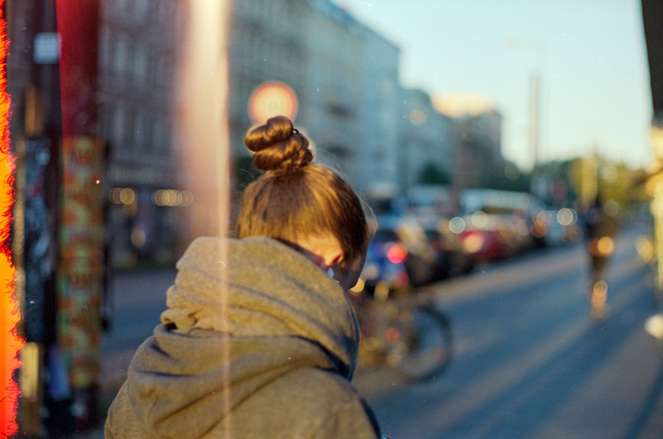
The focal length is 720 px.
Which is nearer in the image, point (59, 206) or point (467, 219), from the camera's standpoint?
point (59, 206)

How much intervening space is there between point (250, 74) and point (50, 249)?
23.0 m

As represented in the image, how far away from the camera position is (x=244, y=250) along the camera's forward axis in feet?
3.69

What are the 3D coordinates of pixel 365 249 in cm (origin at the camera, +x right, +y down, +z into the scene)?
(6, 5, 133)

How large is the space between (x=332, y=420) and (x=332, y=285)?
0.21 metres

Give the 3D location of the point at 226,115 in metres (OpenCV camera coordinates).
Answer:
(-0.48, -0.47, 3.30)

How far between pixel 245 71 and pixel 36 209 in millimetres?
21043

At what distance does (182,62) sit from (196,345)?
18.0 meters

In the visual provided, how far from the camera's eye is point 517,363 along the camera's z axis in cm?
691

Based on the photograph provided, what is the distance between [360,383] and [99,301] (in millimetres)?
2427

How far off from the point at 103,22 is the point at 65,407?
246cm

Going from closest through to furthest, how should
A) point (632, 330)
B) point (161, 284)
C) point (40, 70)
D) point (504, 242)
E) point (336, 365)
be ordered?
point (336, 365) → point (40, 70) → point (632, 330) → point (161, 284) → point (504, 242)

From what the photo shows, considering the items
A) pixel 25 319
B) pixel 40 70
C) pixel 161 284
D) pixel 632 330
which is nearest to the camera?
pixel 25 319

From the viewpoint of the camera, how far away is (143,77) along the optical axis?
77.0 ft

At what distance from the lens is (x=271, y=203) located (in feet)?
4.00

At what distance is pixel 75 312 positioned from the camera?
4.29 meters

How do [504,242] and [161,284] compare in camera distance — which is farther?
[504,242]

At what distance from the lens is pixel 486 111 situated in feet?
22.1

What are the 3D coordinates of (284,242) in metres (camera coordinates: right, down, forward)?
(-0.08, 0.04, 1.21)

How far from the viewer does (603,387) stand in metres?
5.58

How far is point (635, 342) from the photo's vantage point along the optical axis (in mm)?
7930

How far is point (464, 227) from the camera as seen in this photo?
2288cm

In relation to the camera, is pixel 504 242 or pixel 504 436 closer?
pixel 504 436
